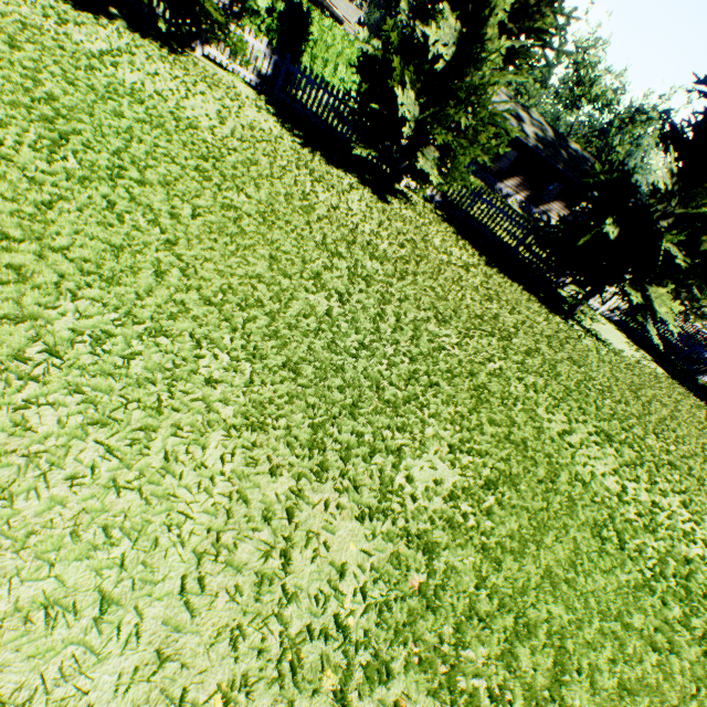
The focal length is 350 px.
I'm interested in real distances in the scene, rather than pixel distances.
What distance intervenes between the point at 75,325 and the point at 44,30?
23.6 ft

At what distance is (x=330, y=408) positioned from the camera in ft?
11.2

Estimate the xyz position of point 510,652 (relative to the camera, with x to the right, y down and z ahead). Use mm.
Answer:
(1163, 2207, 2611)

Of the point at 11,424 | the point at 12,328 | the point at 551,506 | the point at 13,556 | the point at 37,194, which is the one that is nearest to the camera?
the point at 13,556

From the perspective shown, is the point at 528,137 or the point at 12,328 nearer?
the point at 12,328

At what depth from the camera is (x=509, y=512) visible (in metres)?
3.65

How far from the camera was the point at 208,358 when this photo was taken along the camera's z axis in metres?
3.10

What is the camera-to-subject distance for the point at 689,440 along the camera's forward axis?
884 centimetres

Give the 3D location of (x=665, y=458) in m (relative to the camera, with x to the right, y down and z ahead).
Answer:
(6.10, 2.06, 6.91)

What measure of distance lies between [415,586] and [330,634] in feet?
2.56

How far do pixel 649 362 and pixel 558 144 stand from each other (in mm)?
26915

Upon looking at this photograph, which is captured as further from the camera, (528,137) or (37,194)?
(528,137)

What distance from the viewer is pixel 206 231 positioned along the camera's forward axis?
4309mm

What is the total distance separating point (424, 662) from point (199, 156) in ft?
22.5

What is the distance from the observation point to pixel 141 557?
1.95 meters

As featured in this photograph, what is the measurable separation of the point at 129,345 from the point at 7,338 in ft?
2.26

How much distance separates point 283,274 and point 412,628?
3.81m

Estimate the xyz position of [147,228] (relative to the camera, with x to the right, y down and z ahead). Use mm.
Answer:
(-2248, -1368, 3857)

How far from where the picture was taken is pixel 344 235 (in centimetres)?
651

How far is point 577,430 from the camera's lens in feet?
18.8

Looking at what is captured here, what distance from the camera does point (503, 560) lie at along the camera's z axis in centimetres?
311

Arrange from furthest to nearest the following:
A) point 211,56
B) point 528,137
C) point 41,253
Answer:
point 528,137 → point 211,56 → point 41,253

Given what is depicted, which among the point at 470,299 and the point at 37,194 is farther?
the point at 470,299
